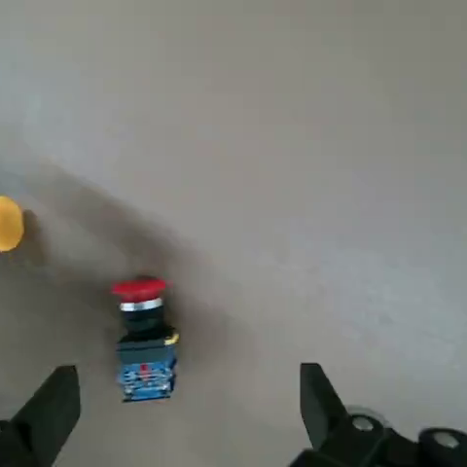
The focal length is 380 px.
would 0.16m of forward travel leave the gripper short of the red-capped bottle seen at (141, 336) No
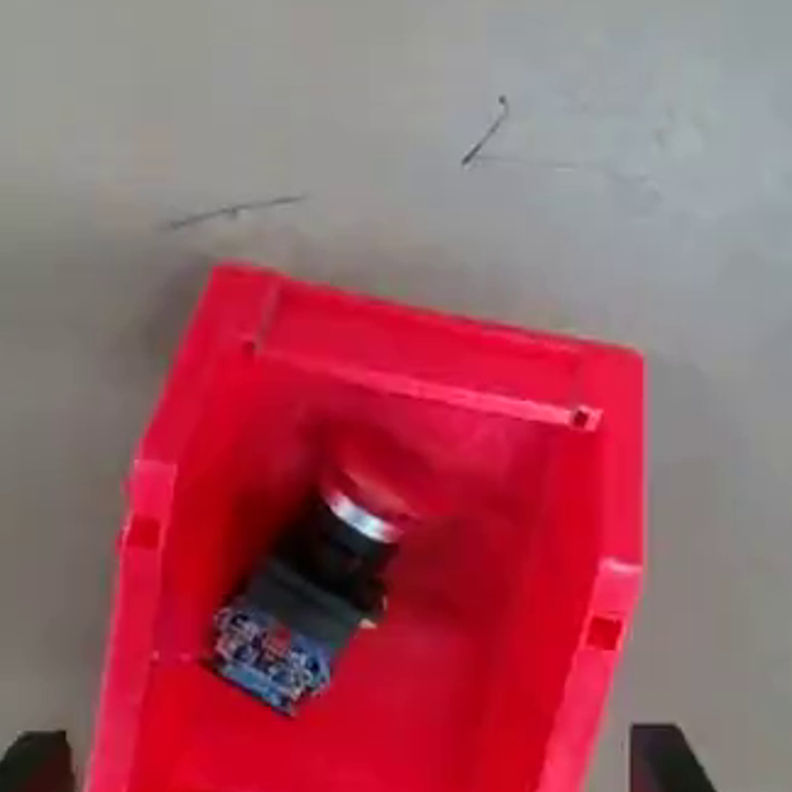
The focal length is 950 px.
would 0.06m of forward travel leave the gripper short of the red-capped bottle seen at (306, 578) Yes
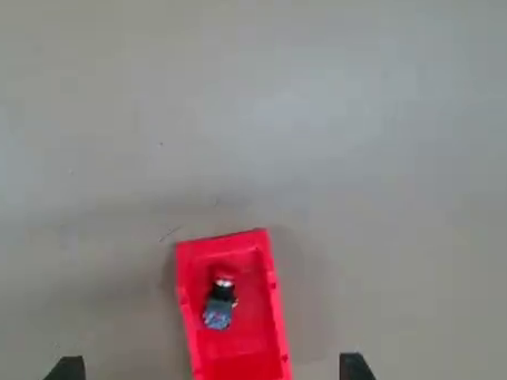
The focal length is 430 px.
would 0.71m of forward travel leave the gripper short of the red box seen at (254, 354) No
